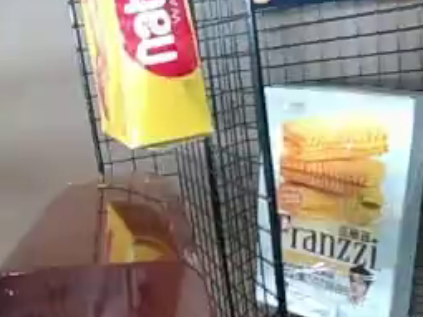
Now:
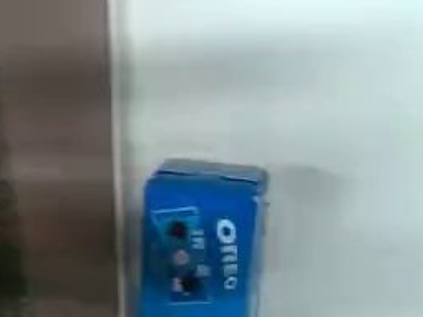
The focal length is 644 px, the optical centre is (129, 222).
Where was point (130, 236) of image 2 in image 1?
out of view
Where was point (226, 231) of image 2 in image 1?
out of view
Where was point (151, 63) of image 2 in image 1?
out of view
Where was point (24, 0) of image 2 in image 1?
out of view
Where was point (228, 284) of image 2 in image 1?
out of view
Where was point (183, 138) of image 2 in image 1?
out of view
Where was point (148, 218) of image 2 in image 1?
out of view
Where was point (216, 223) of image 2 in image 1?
out of view
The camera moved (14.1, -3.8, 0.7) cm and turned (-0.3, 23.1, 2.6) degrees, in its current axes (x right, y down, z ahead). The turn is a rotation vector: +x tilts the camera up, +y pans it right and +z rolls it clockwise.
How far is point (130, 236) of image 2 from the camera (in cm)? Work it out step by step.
Same point in image 1: out of view, so can't triangulate
Depth by eye: about 41.1 cm
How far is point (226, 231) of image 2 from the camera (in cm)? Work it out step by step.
Same point in image 1: out of view, so can't triangulate
Depth by eye: about 33.1 cm
